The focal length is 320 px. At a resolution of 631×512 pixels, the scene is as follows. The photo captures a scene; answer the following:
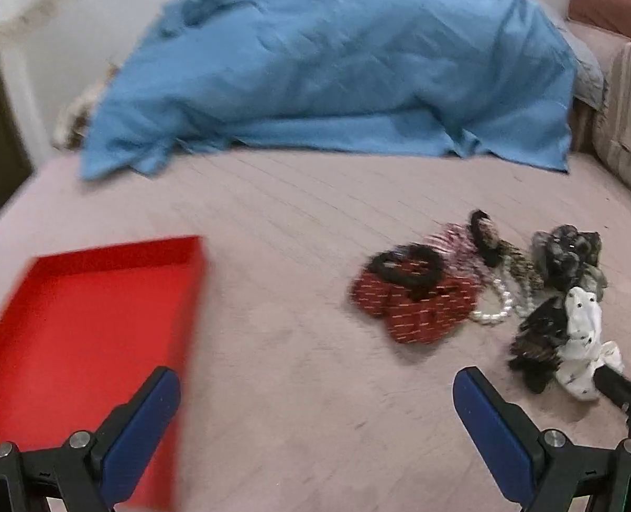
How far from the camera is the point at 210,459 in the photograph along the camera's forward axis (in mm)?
168

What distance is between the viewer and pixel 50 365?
20.9 centimetres

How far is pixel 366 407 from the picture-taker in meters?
0.20

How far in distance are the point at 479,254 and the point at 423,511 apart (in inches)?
8.37

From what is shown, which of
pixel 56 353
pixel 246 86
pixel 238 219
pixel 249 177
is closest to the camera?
pixel 56 353

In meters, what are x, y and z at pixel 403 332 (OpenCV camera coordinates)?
(0.065, 0.056, 0.229)

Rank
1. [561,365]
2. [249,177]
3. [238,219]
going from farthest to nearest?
[249,177] > [238,219] > [561,365]

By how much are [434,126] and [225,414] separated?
55.3cm

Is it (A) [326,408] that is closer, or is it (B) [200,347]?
(A) [326,408]

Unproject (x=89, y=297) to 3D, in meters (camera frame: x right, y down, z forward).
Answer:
(-0.236, 0.039, 0.274)

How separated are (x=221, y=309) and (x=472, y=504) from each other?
0.25 meters

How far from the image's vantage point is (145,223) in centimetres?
37.5

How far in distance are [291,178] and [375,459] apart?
0.36 metres

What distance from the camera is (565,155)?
471mm

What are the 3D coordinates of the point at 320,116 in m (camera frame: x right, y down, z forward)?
(0.008, -0.244, 0.525)

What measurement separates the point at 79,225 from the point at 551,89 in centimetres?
87.9

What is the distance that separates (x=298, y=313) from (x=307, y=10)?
0.60 m

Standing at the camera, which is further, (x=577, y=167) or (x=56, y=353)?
(x=577, y=167)

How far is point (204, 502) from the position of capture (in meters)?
0.14

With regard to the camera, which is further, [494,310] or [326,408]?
[494,310]

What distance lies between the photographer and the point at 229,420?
0.630 ft

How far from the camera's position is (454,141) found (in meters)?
0.52

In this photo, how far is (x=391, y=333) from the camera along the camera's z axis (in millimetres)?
240
